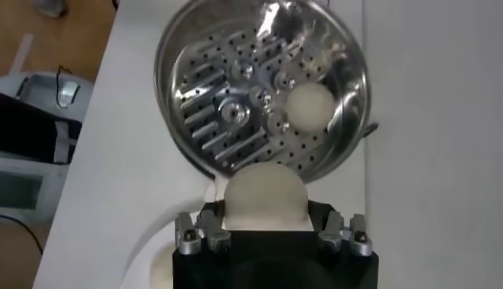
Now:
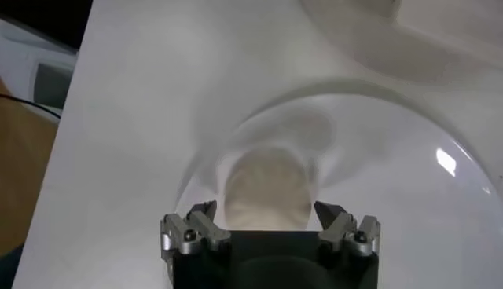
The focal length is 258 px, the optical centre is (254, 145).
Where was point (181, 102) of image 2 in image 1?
[124, 219]
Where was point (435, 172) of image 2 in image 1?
hidden
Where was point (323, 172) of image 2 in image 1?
hidden
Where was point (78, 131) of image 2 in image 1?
[59, 245]
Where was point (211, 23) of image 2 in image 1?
[140, 172]
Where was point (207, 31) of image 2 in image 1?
[138, 177]
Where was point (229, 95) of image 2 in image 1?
[152, 212]
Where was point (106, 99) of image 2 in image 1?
[77, 223]
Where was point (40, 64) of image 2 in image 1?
out of view
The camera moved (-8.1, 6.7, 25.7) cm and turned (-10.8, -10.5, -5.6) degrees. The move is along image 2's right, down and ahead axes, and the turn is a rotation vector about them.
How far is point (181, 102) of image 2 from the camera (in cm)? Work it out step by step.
Match in image 1: (124, 219)
Lens distortion: small
Corrected for the turn = (124, 219) rotated by (10.8, 10.5, 5.6) degrees = (178, 156)
Disparity in y = 156 − 102 = 54 px
Pixels from centre = 156 − 145 = 11 px
Depth = (focal length × move down − pixels from centre × move ahead) ÷ disparity = (258 × 6.7 − 11 × 25.7) ÷ 54 = (1728.6 − 282.7) ÷ 54 = 1445.9 ÷ 54 = 26.8 cm
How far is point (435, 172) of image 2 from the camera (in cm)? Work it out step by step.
Match in image 1: hidden, so can't triangulate
Depth ≈ 24.6 cm
